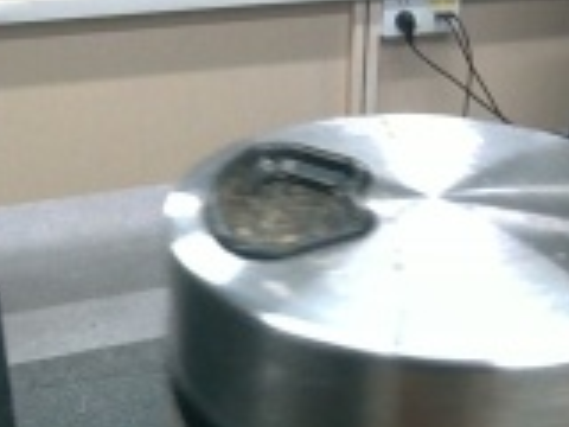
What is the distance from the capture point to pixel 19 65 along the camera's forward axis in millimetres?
1377

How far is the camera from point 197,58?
1454 millimetres

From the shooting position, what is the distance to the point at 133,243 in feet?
6.38

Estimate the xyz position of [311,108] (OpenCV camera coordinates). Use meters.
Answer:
(0.054, -0.208, 1.557)

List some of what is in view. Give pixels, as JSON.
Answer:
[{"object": "jar", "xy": [442, 414]}]

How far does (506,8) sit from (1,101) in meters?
1.00

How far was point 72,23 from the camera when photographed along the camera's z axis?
53.92 inches

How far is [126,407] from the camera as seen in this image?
538mm

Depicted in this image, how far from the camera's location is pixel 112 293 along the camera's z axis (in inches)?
68.78

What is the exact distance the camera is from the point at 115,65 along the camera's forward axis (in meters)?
1.42

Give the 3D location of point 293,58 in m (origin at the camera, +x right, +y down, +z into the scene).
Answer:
(0.018, -0.295, 1.504)

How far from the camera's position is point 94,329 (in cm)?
162.8

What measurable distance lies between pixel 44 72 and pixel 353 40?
578 millimetres
